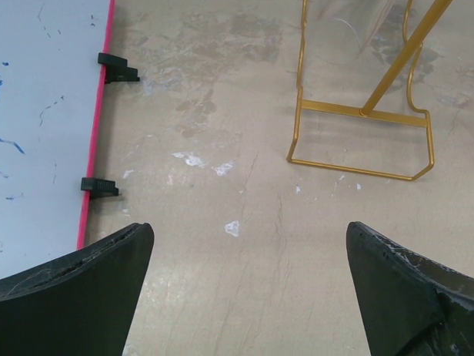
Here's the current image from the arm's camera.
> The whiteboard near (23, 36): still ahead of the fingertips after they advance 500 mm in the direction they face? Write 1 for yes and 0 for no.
0
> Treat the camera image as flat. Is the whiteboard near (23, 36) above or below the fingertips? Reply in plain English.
The whiteboard near (23, 36) appears above the fingertips in the camera image.
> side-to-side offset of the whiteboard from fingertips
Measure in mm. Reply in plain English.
The arm's lateral step to align the jaws with the whiteboard is 225 mm to the left.
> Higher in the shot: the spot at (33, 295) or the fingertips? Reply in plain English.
In the shot, the fingertips appear higher than the spot at (33, 295).
